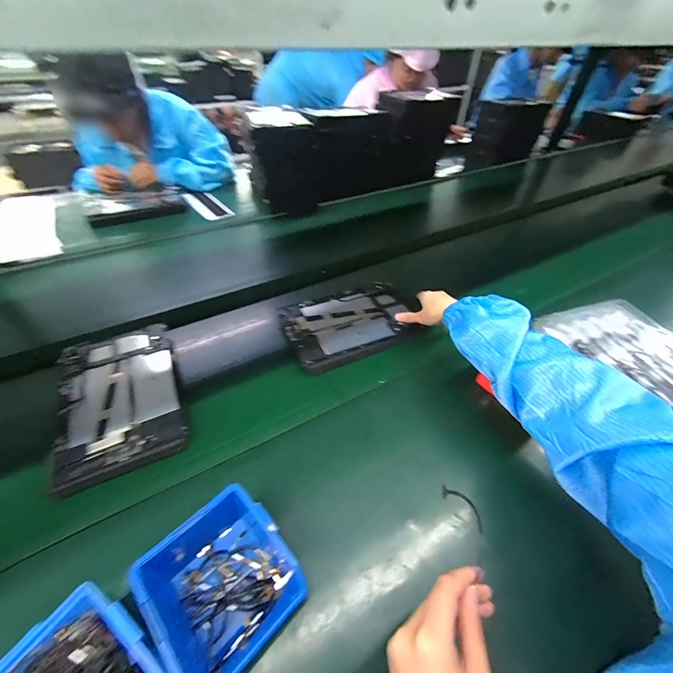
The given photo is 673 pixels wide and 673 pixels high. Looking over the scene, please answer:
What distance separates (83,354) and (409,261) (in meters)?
0.675

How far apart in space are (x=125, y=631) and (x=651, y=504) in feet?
1.417

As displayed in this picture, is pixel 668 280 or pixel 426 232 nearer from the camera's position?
pixel 668 280

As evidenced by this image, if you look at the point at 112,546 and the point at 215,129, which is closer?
the point at 112,546

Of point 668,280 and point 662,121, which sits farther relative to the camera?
point 662,121

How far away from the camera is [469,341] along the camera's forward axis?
42.7 centimetres

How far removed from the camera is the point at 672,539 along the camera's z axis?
0.224m

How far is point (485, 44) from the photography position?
234 mm

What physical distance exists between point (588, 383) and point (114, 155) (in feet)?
4.333

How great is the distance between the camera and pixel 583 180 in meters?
1.411

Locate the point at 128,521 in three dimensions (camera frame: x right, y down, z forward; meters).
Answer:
(-0.245, 0.218, 0.375)

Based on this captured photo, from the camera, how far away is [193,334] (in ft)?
1.913

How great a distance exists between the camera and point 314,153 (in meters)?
0.940

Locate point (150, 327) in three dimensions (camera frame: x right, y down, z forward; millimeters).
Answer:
(-333, -16, 572)

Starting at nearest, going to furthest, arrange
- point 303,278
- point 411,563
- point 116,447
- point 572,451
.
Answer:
point 572,451 < point 411,563 < point 116,447 < point 303,278

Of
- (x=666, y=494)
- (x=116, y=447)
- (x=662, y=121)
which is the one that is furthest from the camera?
(x=662, y=121)

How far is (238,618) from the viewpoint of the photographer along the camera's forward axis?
1.008 feet

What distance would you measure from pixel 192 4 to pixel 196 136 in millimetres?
1050

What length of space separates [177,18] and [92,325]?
69.8 cm

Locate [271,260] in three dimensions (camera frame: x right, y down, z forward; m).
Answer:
(-0.181, -0.212, 0.888)

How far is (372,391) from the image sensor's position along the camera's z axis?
1.714ft

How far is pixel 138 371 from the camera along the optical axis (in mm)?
506

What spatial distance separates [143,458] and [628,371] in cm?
73.3
